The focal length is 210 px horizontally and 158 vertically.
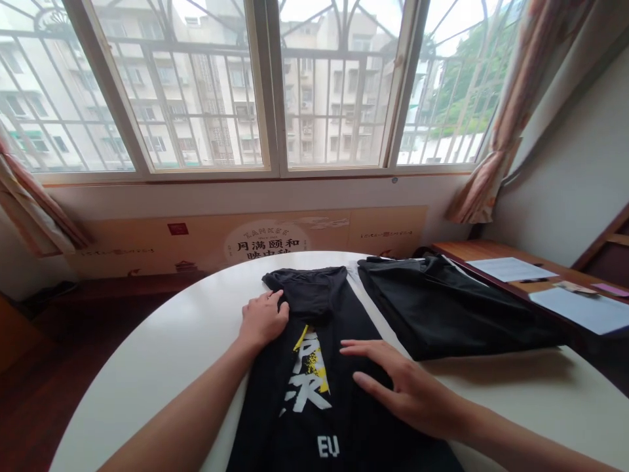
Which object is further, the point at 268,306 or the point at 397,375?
the point at 268,306

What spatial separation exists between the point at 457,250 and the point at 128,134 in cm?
199.9

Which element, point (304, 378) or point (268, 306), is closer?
point (304, 378)

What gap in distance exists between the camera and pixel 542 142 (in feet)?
4.176

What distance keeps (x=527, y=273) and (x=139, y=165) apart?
6.857ft

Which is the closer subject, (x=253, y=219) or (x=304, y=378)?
(x=304, y=378)

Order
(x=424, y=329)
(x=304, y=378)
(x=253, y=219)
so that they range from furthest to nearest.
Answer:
1. (x=253, y=219)
2. (x=424, y=329)
3. (x=304, y=378)

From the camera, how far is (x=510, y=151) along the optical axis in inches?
52.93

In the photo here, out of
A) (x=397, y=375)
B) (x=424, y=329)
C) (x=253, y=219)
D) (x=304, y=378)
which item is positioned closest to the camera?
(x=397, y=375)

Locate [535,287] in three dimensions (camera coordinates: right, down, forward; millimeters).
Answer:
(974, 301, 1012)

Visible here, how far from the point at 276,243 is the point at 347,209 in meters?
0.585

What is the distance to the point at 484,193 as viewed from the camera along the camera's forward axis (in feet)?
4.856

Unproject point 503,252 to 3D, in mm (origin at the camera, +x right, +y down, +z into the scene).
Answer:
(1197, 139, 1441)

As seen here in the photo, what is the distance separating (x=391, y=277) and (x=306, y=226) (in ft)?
3.209

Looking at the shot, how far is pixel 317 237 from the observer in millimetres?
1500

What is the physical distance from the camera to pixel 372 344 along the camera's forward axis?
1.018 ft

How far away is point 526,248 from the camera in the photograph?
1.440 metres

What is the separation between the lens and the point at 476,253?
136.9 cm

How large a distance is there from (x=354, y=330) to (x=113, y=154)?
2.036m

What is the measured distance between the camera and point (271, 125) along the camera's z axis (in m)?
1.115

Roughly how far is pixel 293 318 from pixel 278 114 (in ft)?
4.157

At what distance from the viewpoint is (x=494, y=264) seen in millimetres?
1176

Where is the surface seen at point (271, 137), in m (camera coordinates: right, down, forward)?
(-0.241, -0.722, 1.138)
